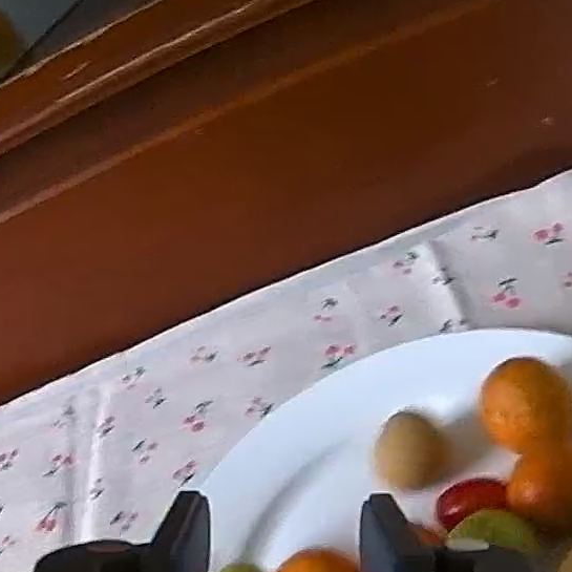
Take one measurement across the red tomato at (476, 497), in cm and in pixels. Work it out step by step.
Real size: about 2.4 cm
Opposite edges: (436, 514), (505, 486)
Size in pixels = sqrt((505 - 436)^2 + (514 - 486)^2) = 74 px
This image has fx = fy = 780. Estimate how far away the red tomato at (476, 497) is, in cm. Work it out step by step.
Distance = focal length * real size / size in pixels = 780 * 2.4 / 74 = 25.3 cm
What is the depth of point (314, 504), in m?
0.29
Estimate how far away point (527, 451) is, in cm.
24.1
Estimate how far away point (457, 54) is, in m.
0.34
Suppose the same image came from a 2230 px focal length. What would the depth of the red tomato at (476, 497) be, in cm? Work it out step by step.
Distance = focal length * real size / size in pixels = 2230 * 2.4 / 74 = 72.3 cm
